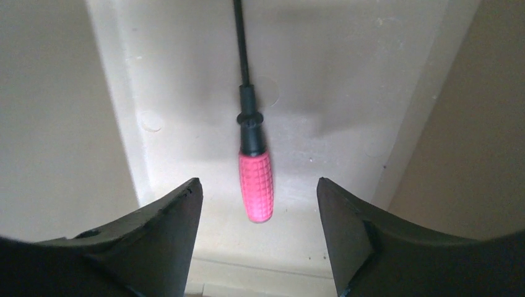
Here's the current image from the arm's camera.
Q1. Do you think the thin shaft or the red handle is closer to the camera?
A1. thin shaft

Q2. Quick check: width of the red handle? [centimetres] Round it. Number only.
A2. 2

